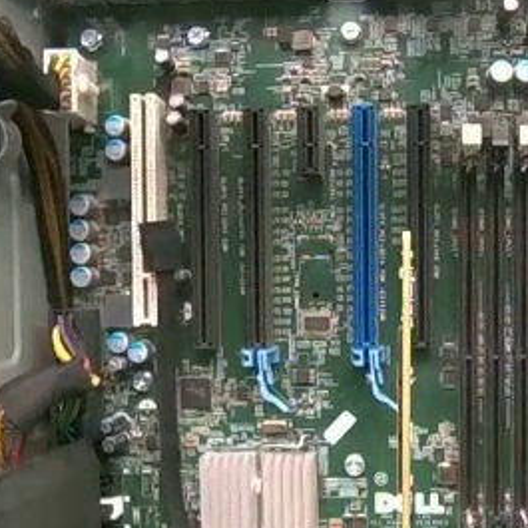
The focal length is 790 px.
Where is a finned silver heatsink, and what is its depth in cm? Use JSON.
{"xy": [258, 495], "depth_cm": 30.0}
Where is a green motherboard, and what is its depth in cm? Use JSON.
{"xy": [279, 82], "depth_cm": 30.0}
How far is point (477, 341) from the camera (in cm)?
29.7
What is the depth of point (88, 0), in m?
0.296
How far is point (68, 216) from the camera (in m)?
0.302
